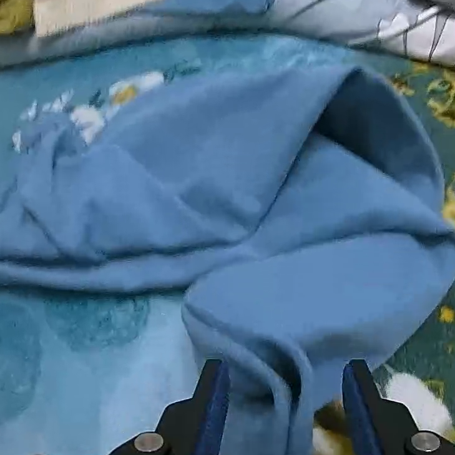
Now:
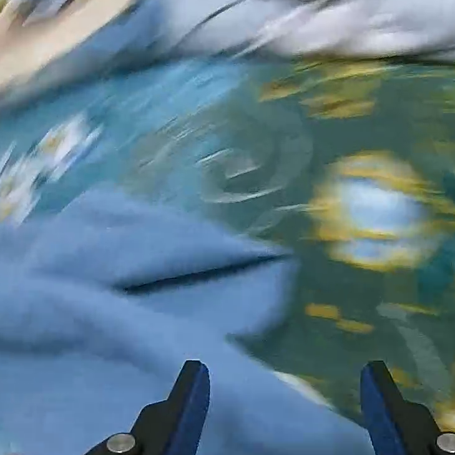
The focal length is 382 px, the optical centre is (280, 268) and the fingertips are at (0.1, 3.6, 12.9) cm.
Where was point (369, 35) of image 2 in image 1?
out of view
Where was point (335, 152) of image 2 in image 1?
[451, 160]
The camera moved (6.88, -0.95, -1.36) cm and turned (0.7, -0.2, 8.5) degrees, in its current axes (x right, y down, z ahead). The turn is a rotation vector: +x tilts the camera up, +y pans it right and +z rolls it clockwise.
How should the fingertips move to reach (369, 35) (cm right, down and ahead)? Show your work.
Match in image 1: out of view, so can't triangulate
Depth ≈ 26.0 cm
Right of the camera ≈ 7.1 cm
Down from the camera ≈ -18.7 cm
From the fingertips = (right, down, depth) - fingertips = (7.1, -18.7, 26.0) - (0.1, 3.6, 12.9) = (7.0, -22.3, 13.1) cm
Would closing now pinch that exact spot? no
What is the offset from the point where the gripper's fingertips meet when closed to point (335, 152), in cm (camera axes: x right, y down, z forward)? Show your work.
Match in image 1: (451, 160)
Lens distortion: too large to triangulate
Depth ≈ 24.3 cm
Right of the camera ≈ 3.6 cm
Down from the camera ≈ -7.7 cm
From the fingertips = (right, down, depth) - fingertips = (3.6, -7.7, 24.3) - (0.1, 3.6, 12.9) = (3.5, -11.3, 11.4) cm
Would closing now pinch that exact spot? no
